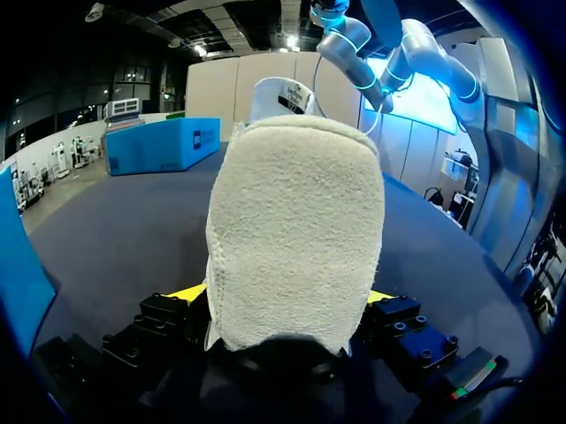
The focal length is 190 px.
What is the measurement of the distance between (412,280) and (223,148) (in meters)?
0.808

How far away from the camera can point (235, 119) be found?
222.5cm

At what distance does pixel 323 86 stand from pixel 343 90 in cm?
24.3

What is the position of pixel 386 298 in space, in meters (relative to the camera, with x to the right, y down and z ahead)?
(0.051, 0.040, 0.075)

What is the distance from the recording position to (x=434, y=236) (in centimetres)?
23.2

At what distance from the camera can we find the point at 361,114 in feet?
5.851

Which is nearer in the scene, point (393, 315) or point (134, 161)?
point (393, 315)

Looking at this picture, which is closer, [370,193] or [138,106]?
[370,193]

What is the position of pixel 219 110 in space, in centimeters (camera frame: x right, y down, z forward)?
(-84.9, -146.3, 218.8)

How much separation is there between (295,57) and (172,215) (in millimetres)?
2434

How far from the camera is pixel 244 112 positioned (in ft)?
7.082

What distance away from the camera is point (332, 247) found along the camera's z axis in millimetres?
56

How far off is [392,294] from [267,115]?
0.200 metres

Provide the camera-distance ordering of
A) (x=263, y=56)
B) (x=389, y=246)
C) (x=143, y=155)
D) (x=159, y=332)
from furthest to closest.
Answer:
(x=263, y=56) > (x=143, y=155) > (x=389, y=246) > (x=159, y=332)

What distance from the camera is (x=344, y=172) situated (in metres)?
0.053

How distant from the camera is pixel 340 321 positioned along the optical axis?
0.057 metres

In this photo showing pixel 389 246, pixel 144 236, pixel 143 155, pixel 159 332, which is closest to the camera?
pixel 159 332

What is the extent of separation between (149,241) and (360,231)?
217 mm

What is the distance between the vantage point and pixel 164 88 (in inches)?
163.69

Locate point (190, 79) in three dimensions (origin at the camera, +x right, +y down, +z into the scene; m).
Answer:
(-1.343, -2.041, 1.966)

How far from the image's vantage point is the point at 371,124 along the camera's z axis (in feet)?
5.905

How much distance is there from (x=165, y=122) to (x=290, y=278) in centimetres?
48.5

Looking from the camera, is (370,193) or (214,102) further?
(214,102)
